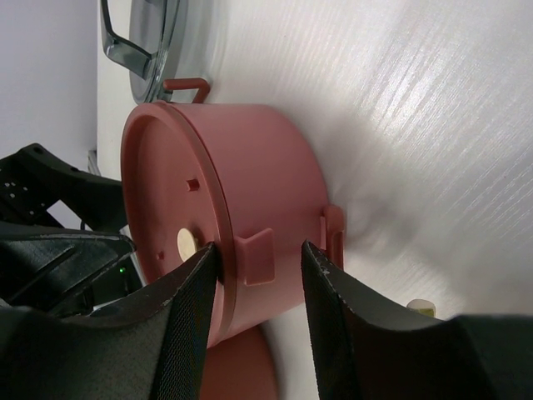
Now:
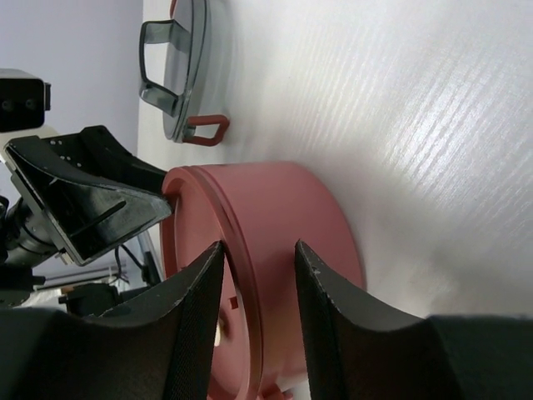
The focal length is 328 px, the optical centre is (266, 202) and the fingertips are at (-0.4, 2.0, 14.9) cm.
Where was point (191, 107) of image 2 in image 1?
[167, 69]
